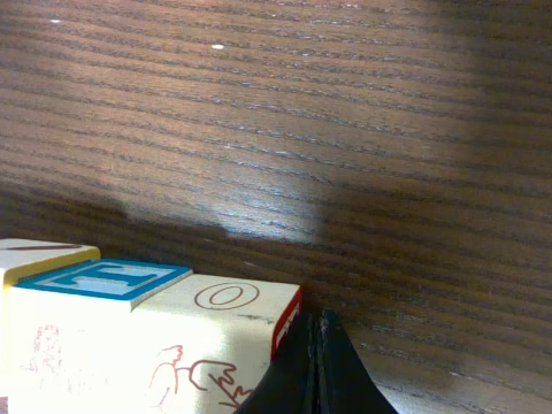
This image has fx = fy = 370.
From the viewpoint of this photo, the surface at 491,222 is 0.086 m away.
In the real scene, the surface at 299,383 and the surface at 161,86 are separated by 0.086 m, point to point.
For the surface at 14,175 versus the surface at 450,200, the deeper object is the surface at 14,175.
The surface at 161,86 has a depth from the camera of 0.108 m.
